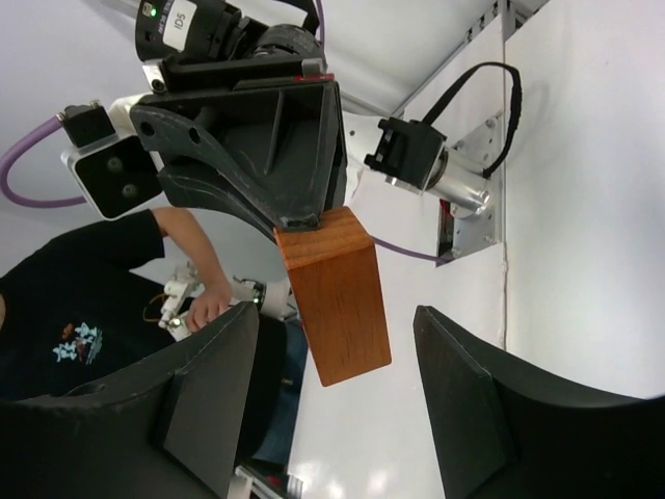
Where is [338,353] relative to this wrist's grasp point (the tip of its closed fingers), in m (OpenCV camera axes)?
(0.002, 0.015, 0.004)

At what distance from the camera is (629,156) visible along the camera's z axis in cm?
38.1

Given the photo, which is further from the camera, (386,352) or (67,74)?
(67,74)

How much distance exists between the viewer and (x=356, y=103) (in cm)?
93.5

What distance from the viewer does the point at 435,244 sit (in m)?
0.621

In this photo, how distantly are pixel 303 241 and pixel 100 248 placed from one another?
100.0cm

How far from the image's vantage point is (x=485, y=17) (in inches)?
27.15

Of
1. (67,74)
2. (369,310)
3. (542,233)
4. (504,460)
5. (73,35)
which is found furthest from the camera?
(67,74)

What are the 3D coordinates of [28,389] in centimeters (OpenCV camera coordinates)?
(-63.4, 27.4, 82.3)

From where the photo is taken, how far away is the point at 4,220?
1.429m

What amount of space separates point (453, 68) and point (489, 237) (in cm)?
37.5

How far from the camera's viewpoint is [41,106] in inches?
40.44

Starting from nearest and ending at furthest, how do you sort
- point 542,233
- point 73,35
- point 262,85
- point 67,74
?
point 262,85
point 542,233
point 73,35
point 67,74

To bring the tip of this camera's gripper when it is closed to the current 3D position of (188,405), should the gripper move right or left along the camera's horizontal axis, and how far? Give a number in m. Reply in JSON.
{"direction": "left", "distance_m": 0.028}

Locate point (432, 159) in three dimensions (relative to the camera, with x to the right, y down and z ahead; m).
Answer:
(0.112, -0.115, 0.494)

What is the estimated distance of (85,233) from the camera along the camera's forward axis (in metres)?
0.982

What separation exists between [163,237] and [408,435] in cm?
77.3

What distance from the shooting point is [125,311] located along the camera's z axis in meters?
0.920

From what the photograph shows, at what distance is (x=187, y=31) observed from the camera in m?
0.250

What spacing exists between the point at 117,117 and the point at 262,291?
96.9cm

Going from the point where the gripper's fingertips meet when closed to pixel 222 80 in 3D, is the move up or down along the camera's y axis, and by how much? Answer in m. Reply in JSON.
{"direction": "up", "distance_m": 0.111}

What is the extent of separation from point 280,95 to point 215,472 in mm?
153

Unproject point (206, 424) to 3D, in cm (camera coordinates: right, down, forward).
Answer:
(-3.0, 3.9, 9.2)

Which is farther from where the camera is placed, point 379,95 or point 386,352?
point 379,95

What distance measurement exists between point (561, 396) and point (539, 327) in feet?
1.290

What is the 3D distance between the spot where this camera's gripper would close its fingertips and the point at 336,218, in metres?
0.035

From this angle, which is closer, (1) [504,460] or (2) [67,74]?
(1) [504,460]
